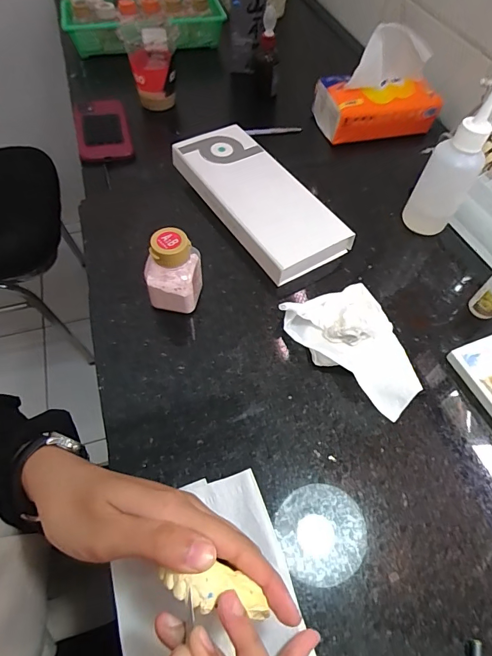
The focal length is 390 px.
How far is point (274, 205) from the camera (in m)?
0.412
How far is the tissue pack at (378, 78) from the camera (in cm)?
61.0
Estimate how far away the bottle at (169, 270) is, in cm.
33.9
